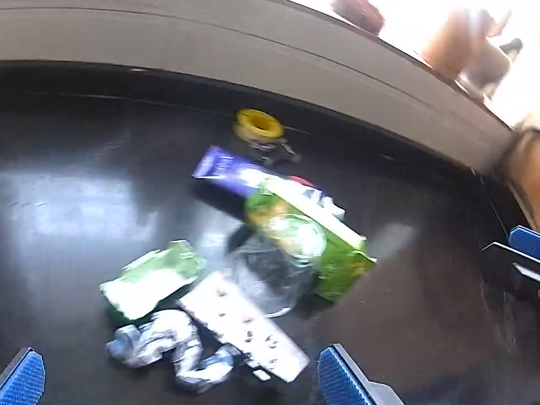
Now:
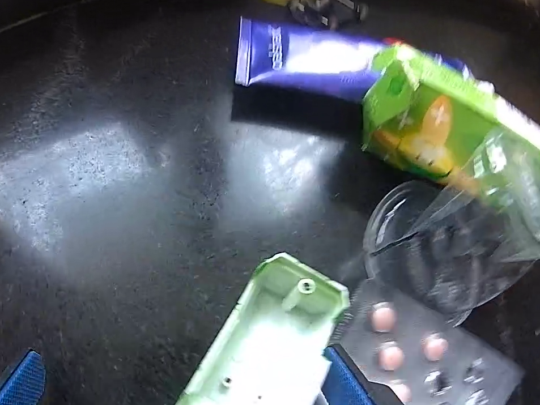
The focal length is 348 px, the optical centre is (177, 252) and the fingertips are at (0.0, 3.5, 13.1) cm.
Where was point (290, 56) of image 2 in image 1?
[231, 172]
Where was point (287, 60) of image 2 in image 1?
[224, 172]
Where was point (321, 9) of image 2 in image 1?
[265, 150]
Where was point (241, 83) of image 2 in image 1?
[195, 176]
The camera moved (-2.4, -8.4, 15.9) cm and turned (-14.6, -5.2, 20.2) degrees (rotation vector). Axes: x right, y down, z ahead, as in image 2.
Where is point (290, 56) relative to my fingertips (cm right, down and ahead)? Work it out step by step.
In image 1: (231, 172)
Lens distortion: too large to triangulate
Depth by eye ≈ 14.6 cm
Right of the camera ≈ 5.6 cm
Down from the camera ≈ -9.7 cm
From the fingertips = (right, down, depth) - fingertips = (5.6, -9.7, 14.6) - (0.0, 3.5, 13.1) = (5.6, -13.2, 1.5) cm
Between the fingers? no
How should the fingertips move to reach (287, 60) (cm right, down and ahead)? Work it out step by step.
In image 1: (224, 172)
Lens distortion: too large to triangulate
Depth by eye ≈ 14.7 cm
Right of the camera ≈ 5.4 cm
Down from the camera ≈ -9.5 cm
From the fingertips = (right, down, depth) - fingertips = (5.4, -9.5, 14.7) - (0.0, 3.5, 13.1) = (5.4, -13.0, 1.6) cm
Between the fingers? no
